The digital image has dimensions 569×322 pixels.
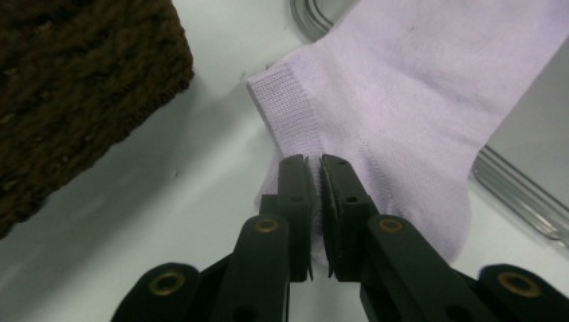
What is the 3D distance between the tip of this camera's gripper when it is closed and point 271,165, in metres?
0.02

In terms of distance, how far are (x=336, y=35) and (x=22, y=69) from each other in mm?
102

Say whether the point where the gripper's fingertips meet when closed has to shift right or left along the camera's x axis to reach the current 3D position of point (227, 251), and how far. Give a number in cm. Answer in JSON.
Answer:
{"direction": "left", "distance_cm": 3.2}

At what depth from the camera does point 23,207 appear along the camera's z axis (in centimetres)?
9.8

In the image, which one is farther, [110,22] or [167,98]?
[167,98]

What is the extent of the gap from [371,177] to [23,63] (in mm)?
104

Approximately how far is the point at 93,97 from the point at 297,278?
8.5cm

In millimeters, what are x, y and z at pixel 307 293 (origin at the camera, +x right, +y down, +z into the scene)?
(9, 50, 110)

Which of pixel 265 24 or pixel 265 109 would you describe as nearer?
pixel 265 109

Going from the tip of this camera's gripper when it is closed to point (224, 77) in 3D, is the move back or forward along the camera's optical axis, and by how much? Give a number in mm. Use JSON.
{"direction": "forward", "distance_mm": 21}

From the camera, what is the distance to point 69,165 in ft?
0.34

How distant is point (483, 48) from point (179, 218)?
5.76 inches

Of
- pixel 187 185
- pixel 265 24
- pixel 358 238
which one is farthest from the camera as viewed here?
pixel 265 24

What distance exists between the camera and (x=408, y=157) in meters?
0.10

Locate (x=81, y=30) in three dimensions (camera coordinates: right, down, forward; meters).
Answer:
(-0.054, -0.035, 0.077)

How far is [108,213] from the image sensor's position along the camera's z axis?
4.39 inches

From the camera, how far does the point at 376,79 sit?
0.12 metres

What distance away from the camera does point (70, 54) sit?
0.261 feet

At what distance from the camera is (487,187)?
0.13 meters

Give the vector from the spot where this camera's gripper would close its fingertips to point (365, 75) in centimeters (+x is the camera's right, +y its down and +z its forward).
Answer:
(2.3, -4.2, 0.3)

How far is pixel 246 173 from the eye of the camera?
122 mm

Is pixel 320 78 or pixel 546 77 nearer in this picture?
pixel 320 78

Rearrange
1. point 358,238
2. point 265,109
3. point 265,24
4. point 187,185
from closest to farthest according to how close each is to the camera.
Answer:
point 358,238 < point 265,109 < point 187,185 < point 265,24

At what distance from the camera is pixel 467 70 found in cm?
12.0

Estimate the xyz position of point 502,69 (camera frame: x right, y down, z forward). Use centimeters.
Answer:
(9.3, -4.0, 12.4)

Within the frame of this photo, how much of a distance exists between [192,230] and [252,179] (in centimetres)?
3.1

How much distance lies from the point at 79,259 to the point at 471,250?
0.15 metres
